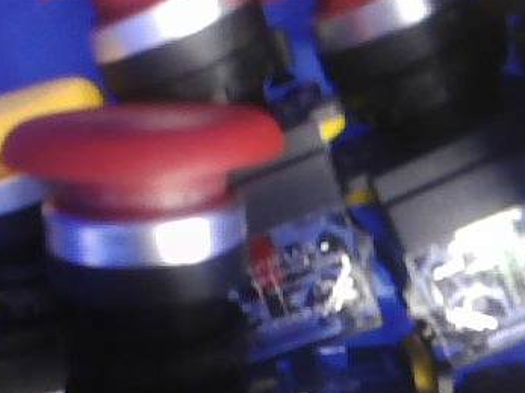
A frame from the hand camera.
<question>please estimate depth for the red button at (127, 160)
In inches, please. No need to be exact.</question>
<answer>3</answer>
